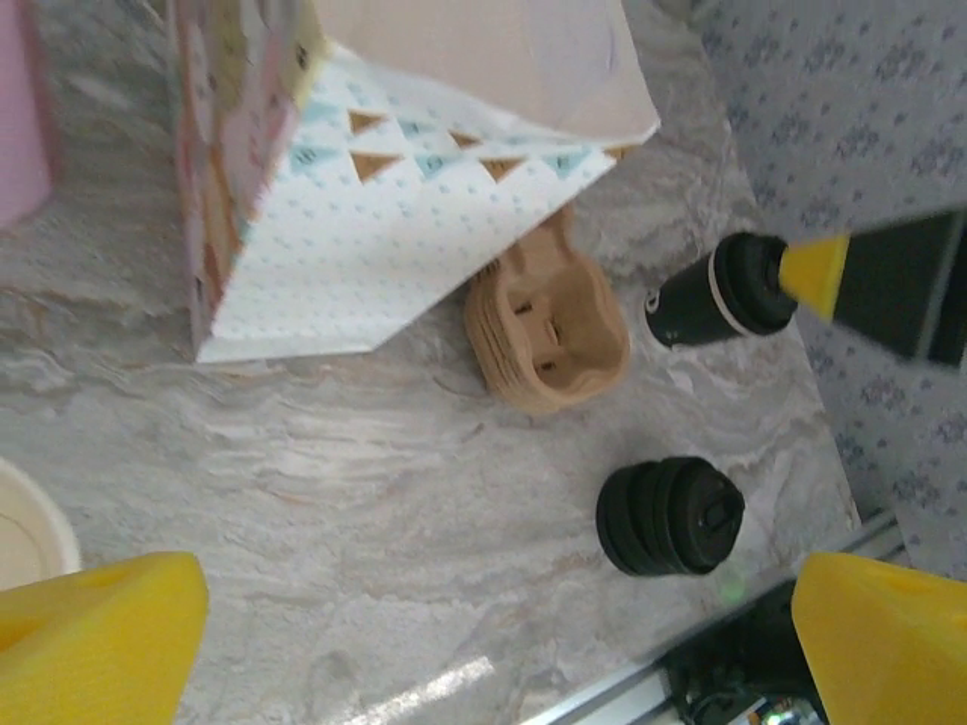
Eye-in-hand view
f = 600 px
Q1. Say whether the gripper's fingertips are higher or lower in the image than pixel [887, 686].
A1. higher

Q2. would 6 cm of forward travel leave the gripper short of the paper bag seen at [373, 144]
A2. yes

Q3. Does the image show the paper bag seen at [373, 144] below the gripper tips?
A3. no

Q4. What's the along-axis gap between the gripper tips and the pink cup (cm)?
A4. 23 cm

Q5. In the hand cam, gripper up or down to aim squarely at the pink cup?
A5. up

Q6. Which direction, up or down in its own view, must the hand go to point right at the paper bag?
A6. up

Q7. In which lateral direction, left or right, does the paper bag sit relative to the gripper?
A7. left

